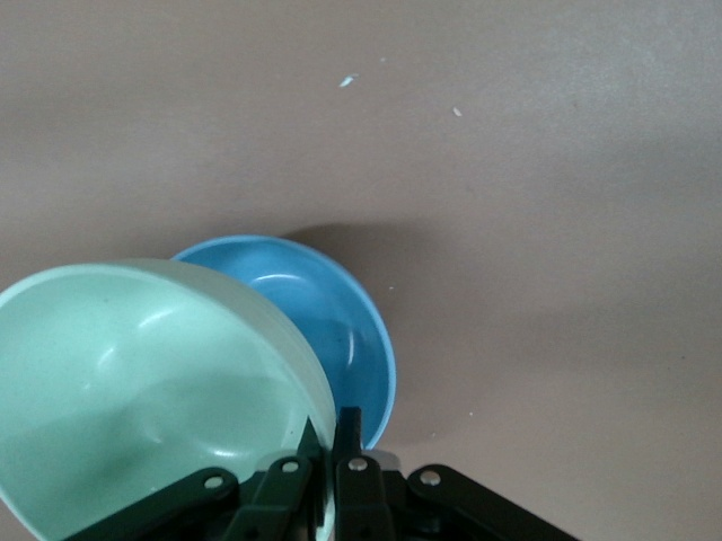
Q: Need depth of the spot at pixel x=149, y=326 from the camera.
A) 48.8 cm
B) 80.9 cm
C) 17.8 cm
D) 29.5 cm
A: C
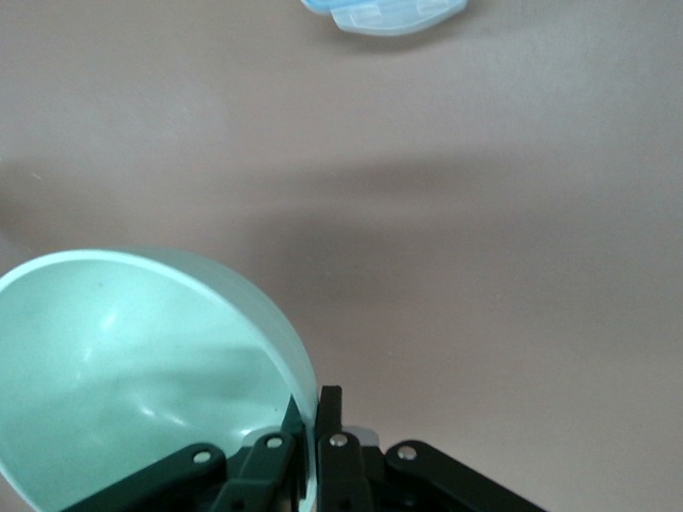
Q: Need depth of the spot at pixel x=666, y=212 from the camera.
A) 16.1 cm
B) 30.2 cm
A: B
